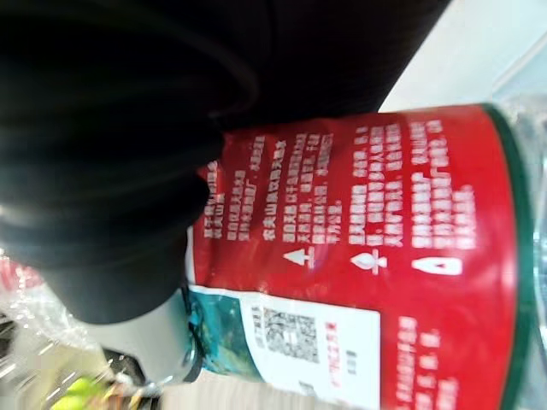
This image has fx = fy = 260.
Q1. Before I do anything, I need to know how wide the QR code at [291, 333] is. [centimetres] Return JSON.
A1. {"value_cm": 1.3}

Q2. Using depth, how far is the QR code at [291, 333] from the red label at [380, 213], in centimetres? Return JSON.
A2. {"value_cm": 3.6}

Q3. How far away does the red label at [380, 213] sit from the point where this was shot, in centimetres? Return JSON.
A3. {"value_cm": 5.7}

